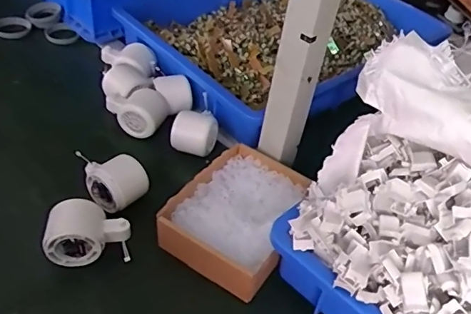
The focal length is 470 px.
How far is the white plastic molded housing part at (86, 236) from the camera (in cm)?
51.1
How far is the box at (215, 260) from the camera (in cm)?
57.2
